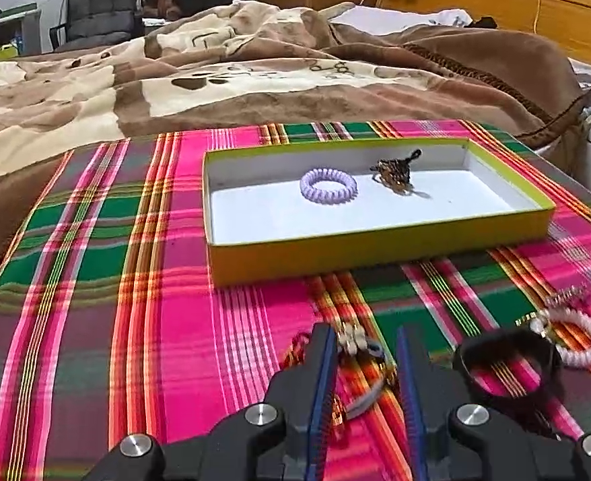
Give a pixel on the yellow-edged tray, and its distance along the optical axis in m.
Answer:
[376,252], 0.278 m

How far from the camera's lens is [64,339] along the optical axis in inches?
8.80

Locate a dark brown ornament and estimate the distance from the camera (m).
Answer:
[396,174], 0.371 m

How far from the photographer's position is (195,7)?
2.10 metres

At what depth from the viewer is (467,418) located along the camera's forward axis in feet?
0.24

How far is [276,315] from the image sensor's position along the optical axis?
0.815 ft

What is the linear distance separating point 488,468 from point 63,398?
0.699ft

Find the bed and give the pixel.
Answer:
(241, 73)

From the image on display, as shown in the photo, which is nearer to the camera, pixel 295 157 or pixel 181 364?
pixel 181 364

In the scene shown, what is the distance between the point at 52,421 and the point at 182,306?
11.0 centimetres

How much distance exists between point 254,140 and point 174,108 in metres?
0.36

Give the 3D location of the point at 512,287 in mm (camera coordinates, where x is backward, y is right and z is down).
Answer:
(-265, 153, 35)

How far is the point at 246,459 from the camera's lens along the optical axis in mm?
69

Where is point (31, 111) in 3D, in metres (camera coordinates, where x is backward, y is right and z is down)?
(-0.723, -0.579, -0.260)

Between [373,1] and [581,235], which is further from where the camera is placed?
[373,1]

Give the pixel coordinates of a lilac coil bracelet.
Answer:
[329,186]

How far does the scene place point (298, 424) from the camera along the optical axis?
0.08 meters

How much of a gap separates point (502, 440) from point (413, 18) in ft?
5.84

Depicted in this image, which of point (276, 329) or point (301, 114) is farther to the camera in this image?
point (301, 114)

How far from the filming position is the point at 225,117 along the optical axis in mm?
707

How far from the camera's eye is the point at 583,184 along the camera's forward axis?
0.85m
